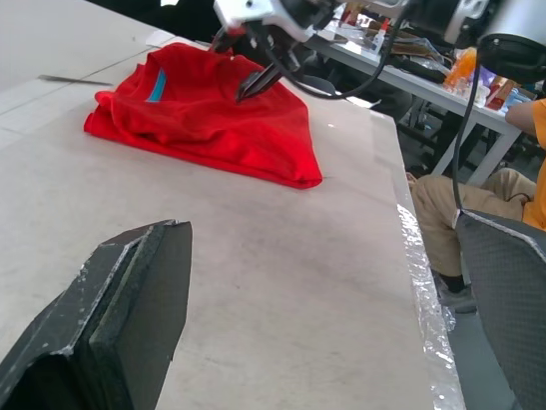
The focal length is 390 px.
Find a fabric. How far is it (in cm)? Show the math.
Location: (176, 109)
Edges: (120, 85), (309, 132)
Size in pixels = √((309 − 120)² + (132 − 85)²) = 195 px
True size ≈ 19.1 cm
Depth = focal length × true size ÷ size in pixels = 390 × 19.1 ÷ 195 = 38.2 cm
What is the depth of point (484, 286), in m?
0.086
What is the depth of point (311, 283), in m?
0.264
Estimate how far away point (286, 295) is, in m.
0.248
